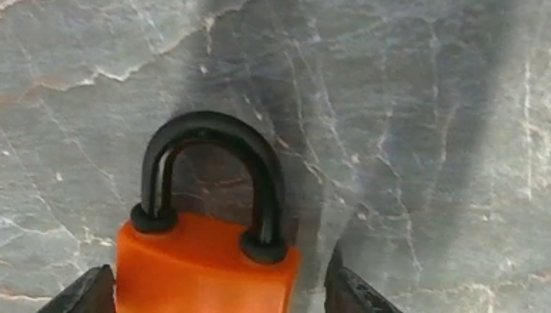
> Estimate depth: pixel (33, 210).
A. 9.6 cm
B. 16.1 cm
B
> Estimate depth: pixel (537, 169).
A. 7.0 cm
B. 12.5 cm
B
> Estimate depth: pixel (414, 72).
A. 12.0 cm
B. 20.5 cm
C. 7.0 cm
A
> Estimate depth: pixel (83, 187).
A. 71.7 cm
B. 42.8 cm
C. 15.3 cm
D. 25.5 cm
C
